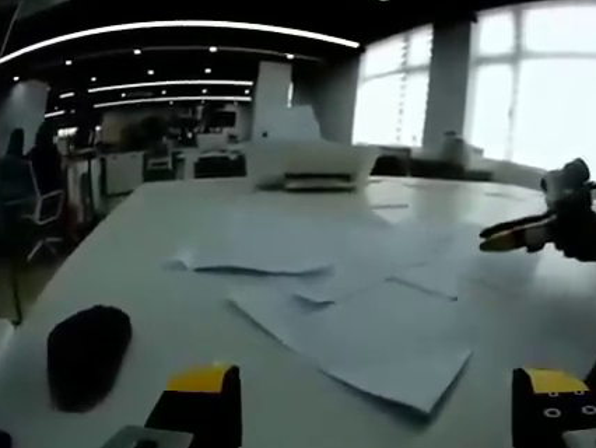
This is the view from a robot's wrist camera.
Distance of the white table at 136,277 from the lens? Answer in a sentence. The depth is 308 millimeters.
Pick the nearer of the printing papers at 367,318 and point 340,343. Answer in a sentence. Point 340,343 is nearer.
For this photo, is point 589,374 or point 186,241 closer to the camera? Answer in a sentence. Point 589,374 is closer to the camera.
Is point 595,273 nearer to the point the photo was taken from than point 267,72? Yes
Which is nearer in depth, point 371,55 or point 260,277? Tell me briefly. Going with point 260,277.
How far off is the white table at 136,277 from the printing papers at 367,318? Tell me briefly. approx 263 millimeters
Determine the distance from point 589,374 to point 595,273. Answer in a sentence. That's roughly 314 millimeters.
